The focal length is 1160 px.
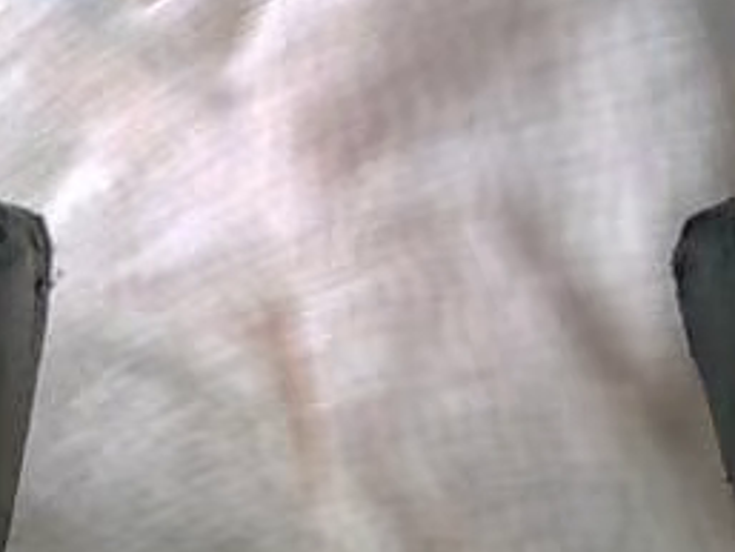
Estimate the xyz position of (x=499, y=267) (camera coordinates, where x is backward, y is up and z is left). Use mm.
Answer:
(-165, 1, -18)

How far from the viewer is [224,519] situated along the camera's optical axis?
0.17m

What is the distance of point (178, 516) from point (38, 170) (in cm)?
8.5

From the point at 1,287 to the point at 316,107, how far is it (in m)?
0.10

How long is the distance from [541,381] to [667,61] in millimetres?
62

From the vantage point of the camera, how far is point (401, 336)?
0.530ft

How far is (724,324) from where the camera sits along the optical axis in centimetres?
10.3

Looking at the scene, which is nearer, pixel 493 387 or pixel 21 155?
pixel 493 387

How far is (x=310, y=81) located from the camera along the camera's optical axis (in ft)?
0.62

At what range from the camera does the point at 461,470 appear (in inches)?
5.96

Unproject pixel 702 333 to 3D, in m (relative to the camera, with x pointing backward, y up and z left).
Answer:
(-0.111, -0.005, -0.031)

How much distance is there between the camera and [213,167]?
19.6 centimetres

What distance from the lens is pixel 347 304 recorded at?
0.546 feet

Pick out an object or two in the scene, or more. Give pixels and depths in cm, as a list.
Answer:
- cream cloth [430, 350]: 15.9 cm

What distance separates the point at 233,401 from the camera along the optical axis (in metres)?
0.17

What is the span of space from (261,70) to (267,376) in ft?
0.19
